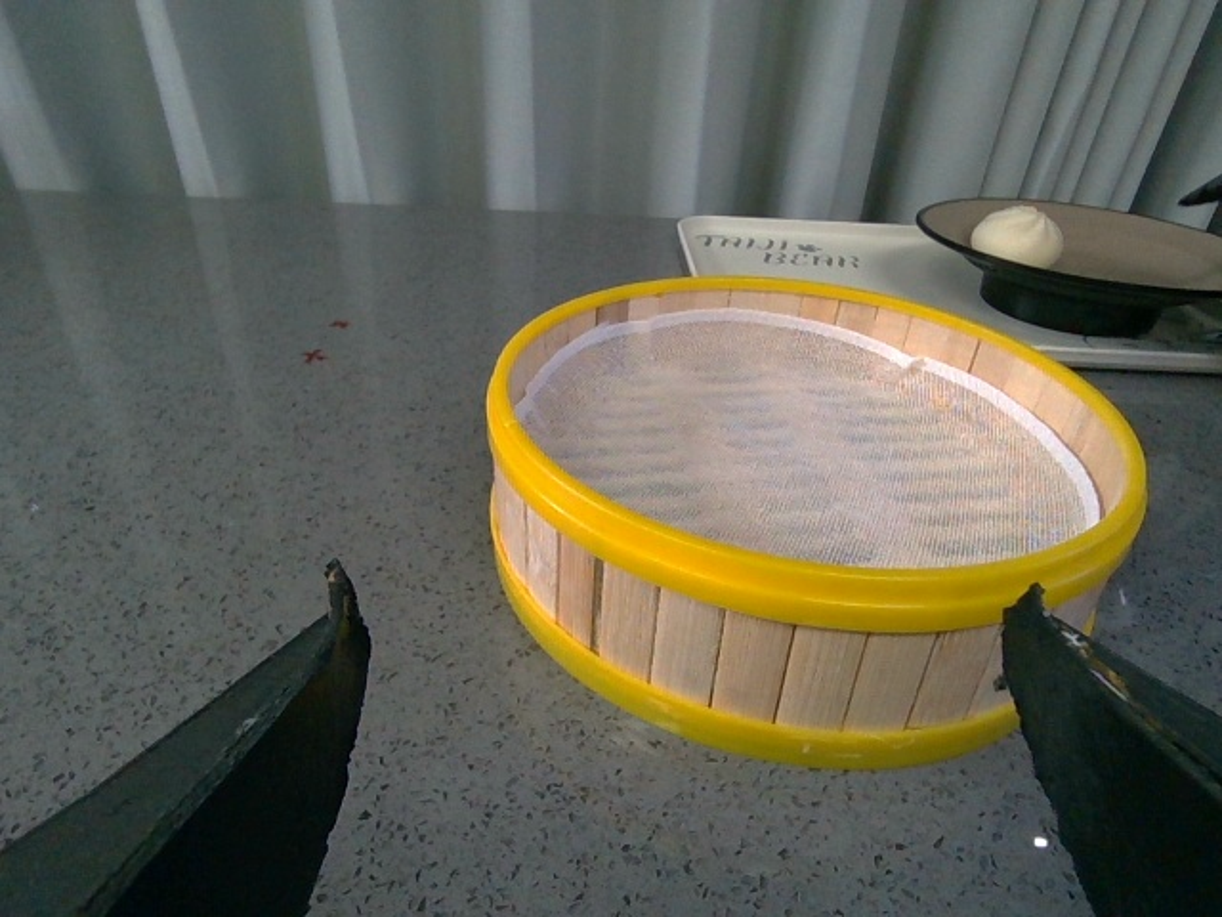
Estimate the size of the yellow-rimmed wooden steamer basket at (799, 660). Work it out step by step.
Actual size ≈ 17.0 cm
Edges: (495, 461), (1104, 583)
Size in the image = √((1104 - 495)² + (583 - 461)²) = 621 px
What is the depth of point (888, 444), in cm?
30.8
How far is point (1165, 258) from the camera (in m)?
0.516
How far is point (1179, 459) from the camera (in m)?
0.367
